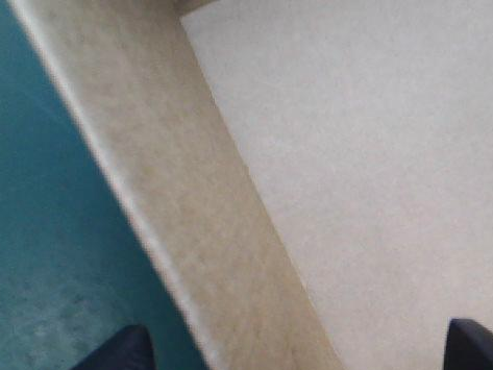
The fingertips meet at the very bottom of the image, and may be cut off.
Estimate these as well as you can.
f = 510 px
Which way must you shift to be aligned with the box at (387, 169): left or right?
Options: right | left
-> right
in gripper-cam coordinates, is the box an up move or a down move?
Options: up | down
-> up
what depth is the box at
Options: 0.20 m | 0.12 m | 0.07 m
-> 0.20 m
